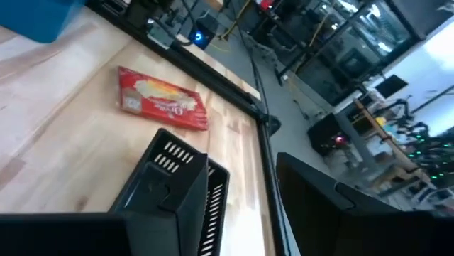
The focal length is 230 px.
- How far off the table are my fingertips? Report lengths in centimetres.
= 19.1
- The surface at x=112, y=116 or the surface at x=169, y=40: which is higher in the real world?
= surface at x=169, y=40
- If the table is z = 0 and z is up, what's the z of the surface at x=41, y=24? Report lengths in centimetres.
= 3.1
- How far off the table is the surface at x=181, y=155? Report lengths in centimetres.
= 3.4
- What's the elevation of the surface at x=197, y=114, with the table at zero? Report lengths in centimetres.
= 1.8
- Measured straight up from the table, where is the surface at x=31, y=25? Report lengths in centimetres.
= 2.2
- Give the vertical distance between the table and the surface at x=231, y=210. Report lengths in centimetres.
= 0.0
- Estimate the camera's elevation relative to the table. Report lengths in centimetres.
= 25.1
